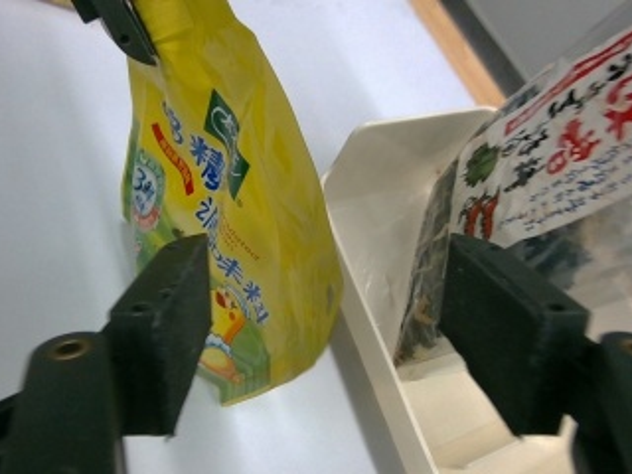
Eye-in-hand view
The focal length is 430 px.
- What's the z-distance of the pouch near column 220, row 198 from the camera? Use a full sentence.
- The pouch near column 220, row 198 appears at a camera distance of 150 mm.
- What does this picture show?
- A close view from a gripper shows two printed plastic food packets, one of them in an open cream container.
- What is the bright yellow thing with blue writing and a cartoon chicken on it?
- It is a plastic packet that appears to hold a chicken-flavoured seasoning.
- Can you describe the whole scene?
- A yellow packet stands on a pale surface, with a dark clip or gripper part at its top. Beside it is an open cream container holding a clear and white packet with red and black writing. Two black gripper fingers reach in from the bottom of the view.
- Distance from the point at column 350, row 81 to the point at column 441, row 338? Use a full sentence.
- Measured in 3D, the distance from the point at column 441, row 338 to the point at column 350, row 81 is 268 mm.
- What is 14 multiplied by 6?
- 84
